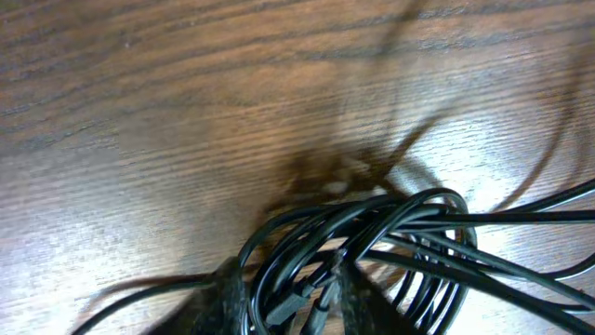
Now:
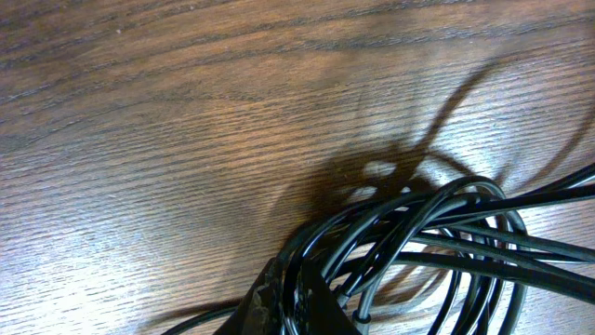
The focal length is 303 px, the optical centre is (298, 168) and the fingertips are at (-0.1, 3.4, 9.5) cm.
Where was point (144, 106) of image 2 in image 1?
[150, 112]
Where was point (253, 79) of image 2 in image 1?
[248, 87]
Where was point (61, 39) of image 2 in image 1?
[76, 52]
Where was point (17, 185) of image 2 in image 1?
[35, 184]
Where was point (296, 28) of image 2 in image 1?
[286, 40]
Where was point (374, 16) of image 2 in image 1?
[357, 29]
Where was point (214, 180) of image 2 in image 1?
[213, 178]
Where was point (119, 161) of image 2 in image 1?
[127, 161]
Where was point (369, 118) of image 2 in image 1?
[354, 121]
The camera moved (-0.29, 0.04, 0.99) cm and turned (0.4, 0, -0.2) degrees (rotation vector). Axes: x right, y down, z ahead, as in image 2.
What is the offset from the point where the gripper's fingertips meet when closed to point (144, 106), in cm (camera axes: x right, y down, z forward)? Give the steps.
Match in image 1: (150, 112)
Lens distortion: small
Corrected for the turn = (150, 112) rotated by (-0.4, 0, 0.2) degrees = (150, 114)
Disparity in y = 114 − 106 = 8 px, too small to triangulate
Depth ≈ 9.1 cm
Right of the camera = (x − centre x) × depth / focal length = (144 − 298) × 9.1 / 303 = -4.6 cm
Down from the camera = (y − centre y) × depth / focal length = (106 − 168) × 9.1 / 303 = -1.9 cm
Offset = (right, down, depth) − fingertips = (-4.6, -1.9, 9.1) − (-0.1, 3.4, 9.5) = (-4.5, -5.3, -0.4) cm
Would the fingertips close on that exact spot? no
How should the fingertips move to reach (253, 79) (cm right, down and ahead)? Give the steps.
Match in image 1: (248, 87)
Lens distortion: small
Corrected for the turn = (248, 87) rotated by (-0.4, 0, 0.2) degrees = (248, 89)
Disparity in y = 89 − 79 = 10 px
Pixels from centre = 89 − 168 = -79 px
Depth = (focal length × move down − pixels from centre × move ahead) / disparity = (303 × 0.04 − (-79) × 0.99) / 10 = (12.12 − (-78.21)) / 10 = 90.33 / 10 = 9.0 cm
Right of the camera = (x − centre x) × depth / focal length = (253 − 298) × 9.0 / 303 = -1.3 cm
Down from the camera = (y − centre y) × depth / focal length = (79 − 168) × 9.0 / 303 = -2.6 cm
Offset = (right, down, depth) − fingertips = (-1.3, -2.6, 9.0) − (-0.1, 3.4, 9.5) = (-1.2, -6.0, -0.5) cm
Would the fingertips close on that exact spot? no
